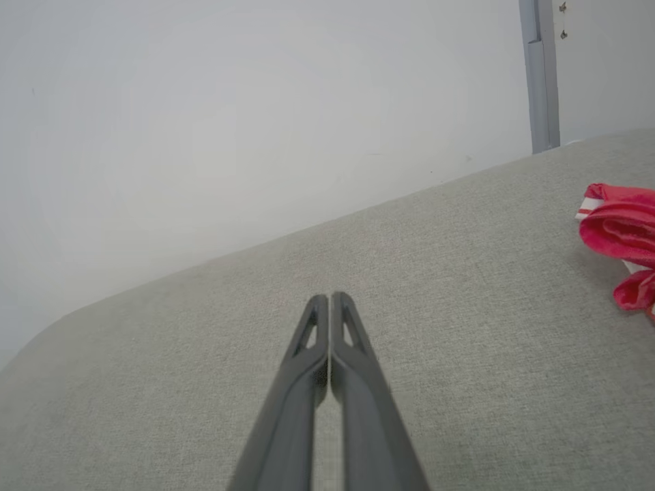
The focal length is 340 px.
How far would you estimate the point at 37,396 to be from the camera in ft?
1.351

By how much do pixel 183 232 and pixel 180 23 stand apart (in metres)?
0.365

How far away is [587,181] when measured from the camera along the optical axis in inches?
12.48

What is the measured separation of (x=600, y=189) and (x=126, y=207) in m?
0.703

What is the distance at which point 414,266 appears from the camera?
303 mm

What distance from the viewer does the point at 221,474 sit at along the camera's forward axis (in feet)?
0.737

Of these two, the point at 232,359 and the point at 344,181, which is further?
the point at 344,181

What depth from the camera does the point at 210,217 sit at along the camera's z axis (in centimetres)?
65.7

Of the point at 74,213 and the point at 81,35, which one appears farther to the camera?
the point at 74,213

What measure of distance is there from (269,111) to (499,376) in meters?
0.514

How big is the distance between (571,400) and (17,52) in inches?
30.39

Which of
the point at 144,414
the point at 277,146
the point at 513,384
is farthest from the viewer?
the point at 277,146

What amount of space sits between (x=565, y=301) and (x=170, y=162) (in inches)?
23.83

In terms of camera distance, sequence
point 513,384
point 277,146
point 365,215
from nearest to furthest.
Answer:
1. point 513,384
2. point 365,215
3. point 277,146

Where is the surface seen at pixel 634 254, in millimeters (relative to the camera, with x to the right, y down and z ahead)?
(163, 5, 174)

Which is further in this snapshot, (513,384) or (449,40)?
(449,40)

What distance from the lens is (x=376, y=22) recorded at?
496 millimetres

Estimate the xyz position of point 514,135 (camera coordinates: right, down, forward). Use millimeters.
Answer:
(322, -190, 575)

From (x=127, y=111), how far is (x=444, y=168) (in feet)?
1.834

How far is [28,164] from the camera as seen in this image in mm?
580

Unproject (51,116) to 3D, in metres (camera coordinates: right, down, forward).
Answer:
(-0.469, -0.219, 0.546)

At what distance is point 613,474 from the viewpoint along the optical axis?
14.9 cm

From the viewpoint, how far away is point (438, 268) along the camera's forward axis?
0.290 metres
